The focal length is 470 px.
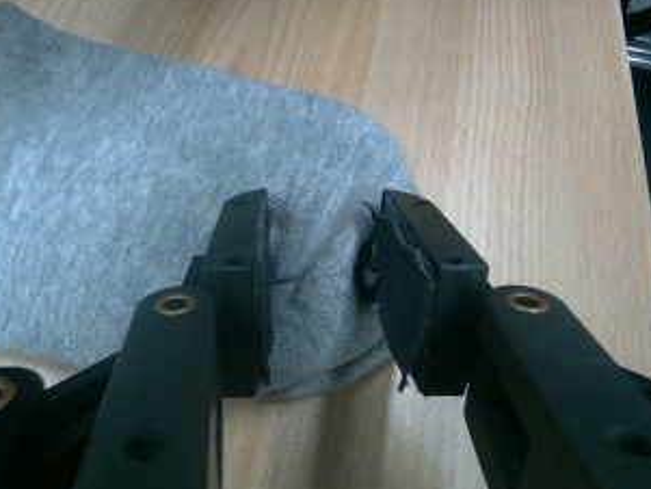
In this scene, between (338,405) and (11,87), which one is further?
(11,87)

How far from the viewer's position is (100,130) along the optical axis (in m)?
0.119

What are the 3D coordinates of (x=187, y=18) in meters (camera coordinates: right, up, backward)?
(-0.044, 0.072, -0.146)

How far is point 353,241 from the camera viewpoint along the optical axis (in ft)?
0.336

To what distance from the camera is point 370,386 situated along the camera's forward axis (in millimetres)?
103

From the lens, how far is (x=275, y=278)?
0.098 meters

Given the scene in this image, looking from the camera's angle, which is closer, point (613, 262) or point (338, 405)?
point (338, 405)

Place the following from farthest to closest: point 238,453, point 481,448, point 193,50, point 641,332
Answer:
point 193,50, point 641,332, point 238,453, point 481,448

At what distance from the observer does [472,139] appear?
0.449 feet

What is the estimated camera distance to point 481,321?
7.4 centimetres

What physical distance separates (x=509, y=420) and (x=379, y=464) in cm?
3.8

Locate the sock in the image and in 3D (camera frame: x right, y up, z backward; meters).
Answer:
(55, 180), at (-0.066, 0.015, -0.109)

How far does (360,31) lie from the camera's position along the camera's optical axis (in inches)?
5.97

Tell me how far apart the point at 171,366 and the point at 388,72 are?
0.118m

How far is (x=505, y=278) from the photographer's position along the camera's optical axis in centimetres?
11.9

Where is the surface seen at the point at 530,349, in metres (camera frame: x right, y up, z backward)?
(0.027, -0.014, -0.062)

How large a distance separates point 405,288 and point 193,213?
0.164 ft

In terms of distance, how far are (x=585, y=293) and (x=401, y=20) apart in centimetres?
10.1
